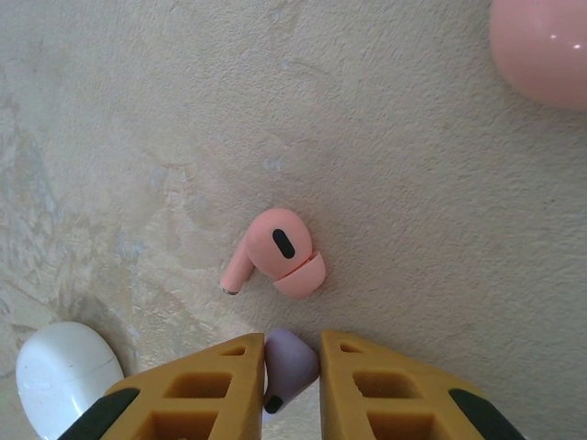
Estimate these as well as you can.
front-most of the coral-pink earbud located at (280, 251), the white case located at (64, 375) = The coral-pink earbud
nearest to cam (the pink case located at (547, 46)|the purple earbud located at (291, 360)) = The pink case
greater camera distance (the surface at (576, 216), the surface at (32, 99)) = The surface at (32, 99)
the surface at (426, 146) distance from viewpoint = 7.5 centimeters
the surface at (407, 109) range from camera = 7.6 centimeters
